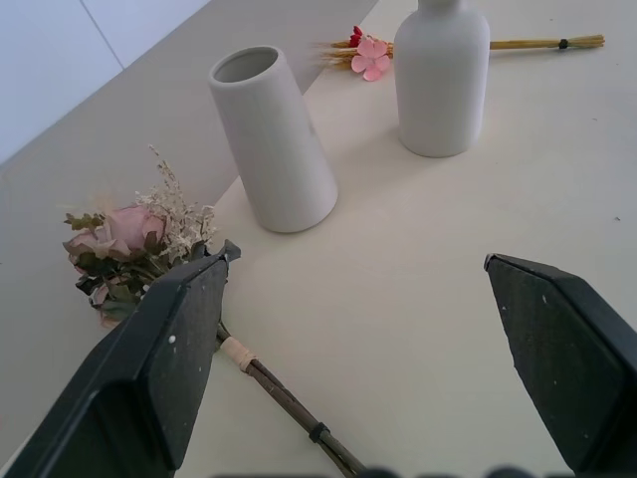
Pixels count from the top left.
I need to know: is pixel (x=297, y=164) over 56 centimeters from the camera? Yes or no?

no

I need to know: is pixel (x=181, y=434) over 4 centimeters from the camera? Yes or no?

yes

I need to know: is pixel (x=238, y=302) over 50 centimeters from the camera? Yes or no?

no

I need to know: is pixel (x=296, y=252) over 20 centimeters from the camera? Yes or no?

yes

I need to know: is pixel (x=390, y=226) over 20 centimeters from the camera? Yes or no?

yes

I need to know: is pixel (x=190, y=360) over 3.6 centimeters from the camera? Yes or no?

yes

